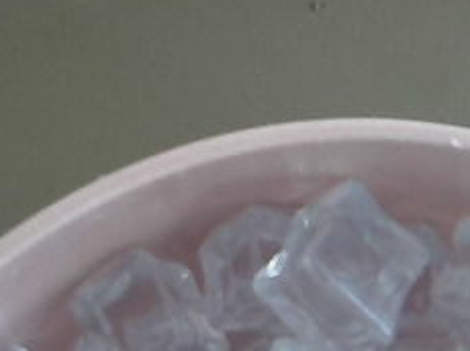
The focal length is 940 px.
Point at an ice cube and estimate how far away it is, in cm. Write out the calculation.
Position in the image: (348, 264)
Edge pixels: (292, 331), (394, 222)
Apparent size = sqrt((394 - 292)^2 + (331 - 222)^2) = 149 px
Physical size: about 2.9 cm
Depth = focal length * physical size / apparent size = 940 * 2.9 / 149 = 18.3 cm
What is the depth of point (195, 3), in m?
0.26
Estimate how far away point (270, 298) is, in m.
0.18
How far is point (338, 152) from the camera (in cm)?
16.0
